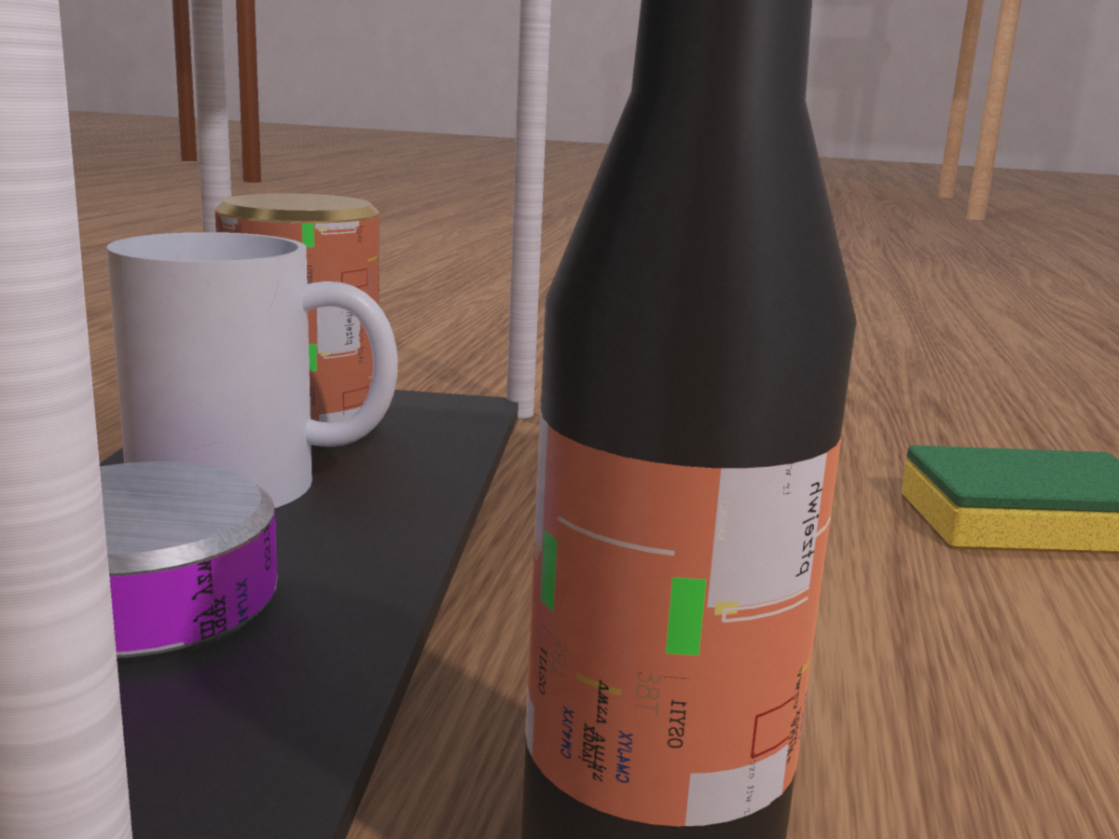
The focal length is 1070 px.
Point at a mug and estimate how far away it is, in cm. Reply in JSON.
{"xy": [231, 355], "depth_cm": 40.0}
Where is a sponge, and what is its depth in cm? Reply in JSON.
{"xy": [1016, 497], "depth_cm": 43.7}
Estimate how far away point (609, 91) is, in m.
3.211
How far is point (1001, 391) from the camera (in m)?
0.690
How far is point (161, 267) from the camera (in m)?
0.386
